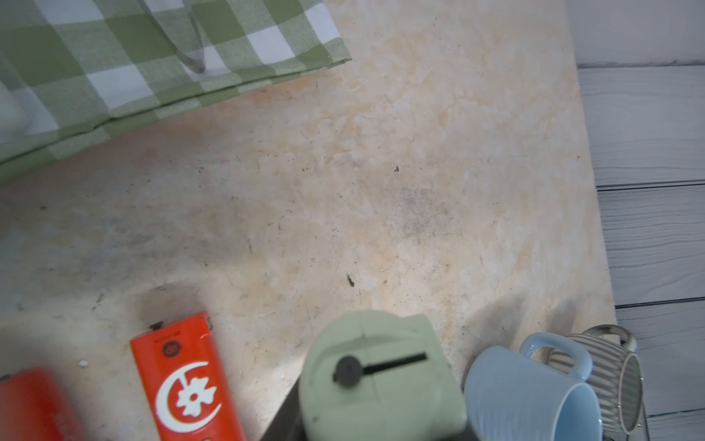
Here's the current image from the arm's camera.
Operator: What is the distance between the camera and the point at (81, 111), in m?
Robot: about 0.130 m
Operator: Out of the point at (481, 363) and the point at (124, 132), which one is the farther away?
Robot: the point at (481, 363)
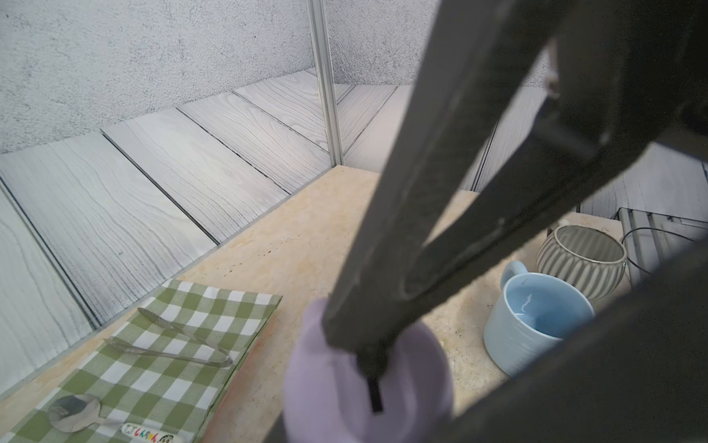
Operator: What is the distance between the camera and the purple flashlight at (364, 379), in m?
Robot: about 0.053 m
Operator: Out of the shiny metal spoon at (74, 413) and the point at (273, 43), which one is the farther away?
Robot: the point at (273, 43)
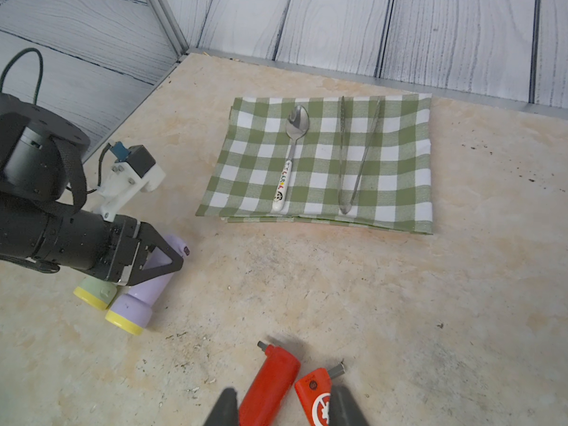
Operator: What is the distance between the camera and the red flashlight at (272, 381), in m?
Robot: about 0.315 m
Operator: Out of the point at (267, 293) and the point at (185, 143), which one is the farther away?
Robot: the point at (185, 143)
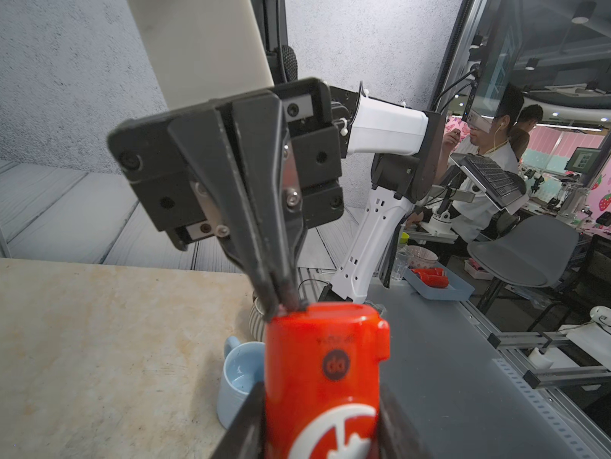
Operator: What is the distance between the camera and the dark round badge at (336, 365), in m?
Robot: about 0.065 m
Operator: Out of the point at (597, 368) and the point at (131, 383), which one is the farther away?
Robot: the point at (597, 368)
